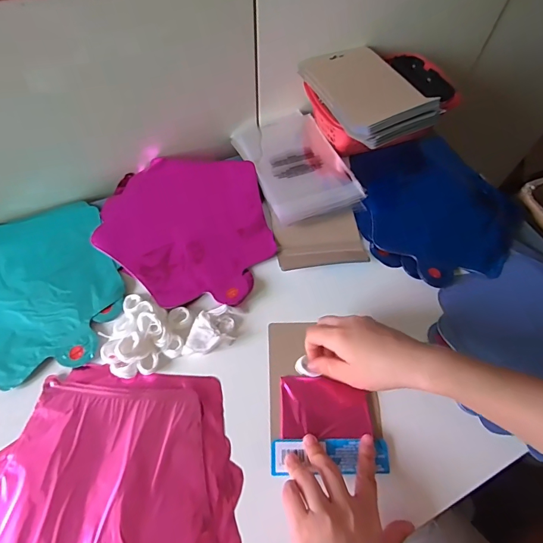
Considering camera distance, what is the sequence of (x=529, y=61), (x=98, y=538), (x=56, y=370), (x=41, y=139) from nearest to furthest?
(x=98, y=538)
(x=56, y=370)
(x=41, y=139)
(x=529, y=61)

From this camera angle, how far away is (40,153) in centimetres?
55.6

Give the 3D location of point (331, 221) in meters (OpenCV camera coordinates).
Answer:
(0.083, -0.074, 0.512)

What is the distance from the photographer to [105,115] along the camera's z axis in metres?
0.584

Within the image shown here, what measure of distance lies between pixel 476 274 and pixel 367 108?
0.276m

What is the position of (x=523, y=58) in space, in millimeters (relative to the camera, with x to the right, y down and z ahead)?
(673, -574, 934)

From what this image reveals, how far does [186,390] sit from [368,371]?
19.5 cm

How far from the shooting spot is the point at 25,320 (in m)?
0.444

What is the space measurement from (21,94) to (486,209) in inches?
27.67

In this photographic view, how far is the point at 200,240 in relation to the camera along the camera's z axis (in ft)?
1.595

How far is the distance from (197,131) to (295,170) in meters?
0.209

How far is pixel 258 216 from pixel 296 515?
33.3 cm

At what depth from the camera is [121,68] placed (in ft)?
1.790

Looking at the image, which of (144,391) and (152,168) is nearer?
(144,391)

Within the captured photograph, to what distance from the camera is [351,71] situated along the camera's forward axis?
529mm

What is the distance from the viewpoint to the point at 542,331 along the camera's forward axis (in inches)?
17.64

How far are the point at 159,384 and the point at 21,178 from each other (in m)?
0.396

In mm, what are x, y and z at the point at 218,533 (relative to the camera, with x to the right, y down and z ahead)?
(-48, 232, 363)

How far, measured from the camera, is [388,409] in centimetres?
41.4

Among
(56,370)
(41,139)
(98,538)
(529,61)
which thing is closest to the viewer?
(98,538)

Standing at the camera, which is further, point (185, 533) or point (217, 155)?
point (217, 155)

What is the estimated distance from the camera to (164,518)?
0.363m

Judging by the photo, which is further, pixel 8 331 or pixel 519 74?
pixel 519 74
